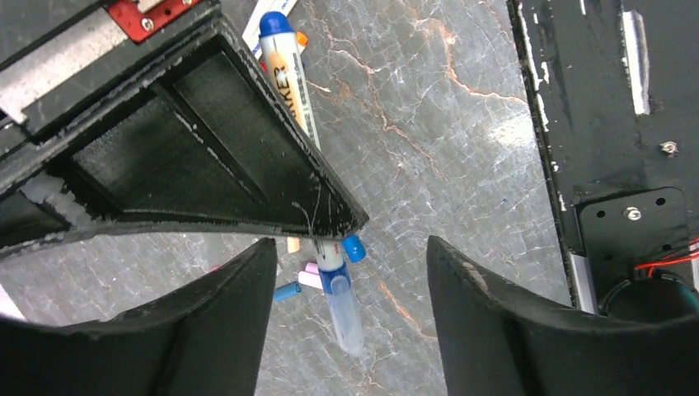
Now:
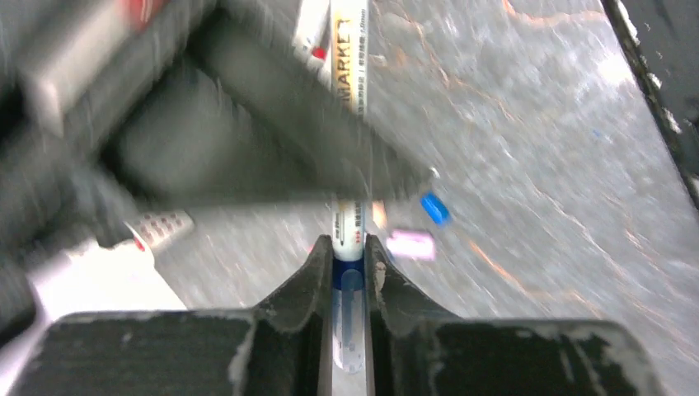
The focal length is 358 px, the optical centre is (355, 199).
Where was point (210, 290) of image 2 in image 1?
[69, 303]
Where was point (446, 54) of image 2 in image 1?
[390, 102]
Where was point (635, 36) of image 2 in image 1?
[545, 125]
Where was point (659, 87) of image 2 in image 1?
[556, 171]
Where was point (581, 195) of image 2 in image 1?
[485, 253]
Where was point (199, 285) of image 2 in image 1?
[56, 297]
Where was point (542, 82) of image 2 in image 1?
[470, 147]
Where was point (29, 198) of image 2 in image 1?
out of view
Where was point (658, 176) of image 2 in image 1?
[545, 245]
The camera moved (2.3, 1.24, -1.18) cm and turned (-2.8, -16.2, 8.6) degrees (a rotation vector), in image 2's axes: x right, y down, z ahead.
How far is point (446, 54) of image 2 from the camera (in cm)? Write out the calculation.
Same point in image 1: (390, 102)
Lens distortion: small
Without the rotation = (390, 102) rotated by (2.8, 16.2, -8.6) degrees = (481, 63)
Disparity in x = 481 - 446 = 35 px
Pixels from centre = 481 - 355 = 126 px
Depth = (focal length * move right - pixels from centre * move ahead) / disparity = (358 * 2.3 - 126 * (-1.18)) / 35 = (823.4 - (-148.68)) / 35 = 972.08 / 35 = 27.8 cm
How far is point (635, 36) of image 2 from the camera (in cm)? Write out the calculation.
Same point in image 1: (545, 125)
Lens distortion: small
Without the rotation = (545, 125) rotated by (2.8, 16.2, -8.6) degrees = (687, 44)
Disparity in x = 687 - 635 = 52 px
Pixels from centre = 687 - 355 = 332 px
Depth = (focal length * move right - pixels from centre * move ahead) / disparity = (358 * 2.3 - 332 * (-1.18)) / 52 = (823.4 - (-391.76)) / 52 = 1215.16 / 52 = 23.4 cm
